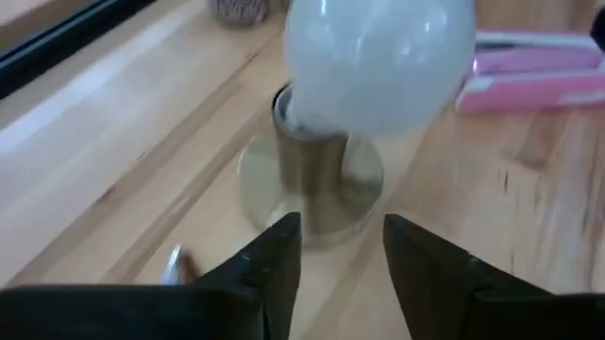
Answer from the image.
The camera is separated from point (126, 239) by 19.4 centimetres.
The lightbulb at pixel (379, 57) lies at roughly 8.5 centimetres from the camera.
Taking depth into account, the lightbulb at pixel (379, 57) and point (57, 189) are 23.4 centimetres apart.
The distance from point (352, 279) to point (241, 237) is 7.3 centimetres.
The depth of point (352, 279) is 18.4 centimetres.
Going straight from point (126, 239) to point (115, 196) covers 3.4 centimetres.
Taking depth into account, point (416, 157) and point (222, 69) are 18.1 centimetres apart.
